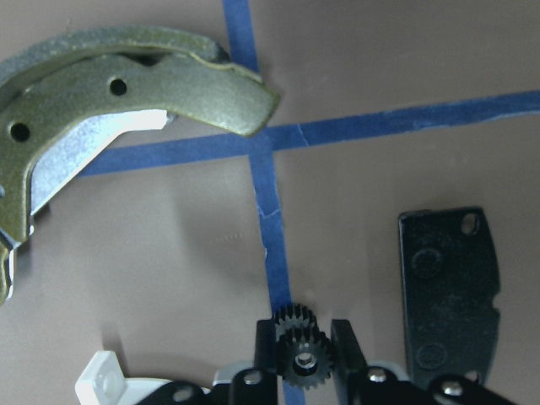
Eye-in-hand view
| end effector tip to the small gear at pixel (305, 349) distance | 11 mm |
